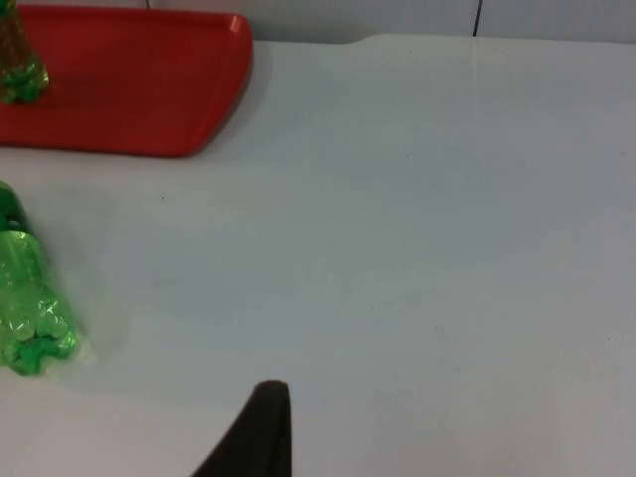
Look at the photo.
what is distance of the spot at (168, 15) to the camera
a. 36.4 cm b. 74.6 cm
b
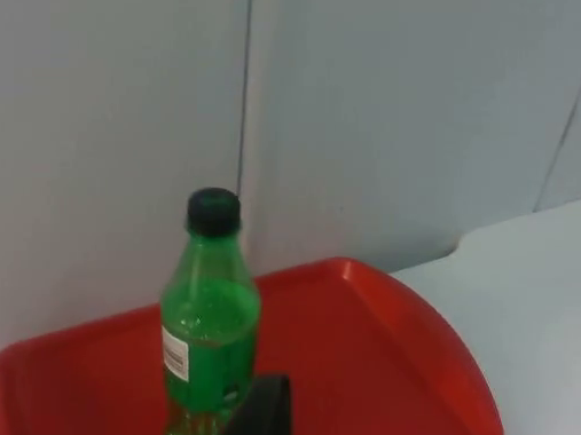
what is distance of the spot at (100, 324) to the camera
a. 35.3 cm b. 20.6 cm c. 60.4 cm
c
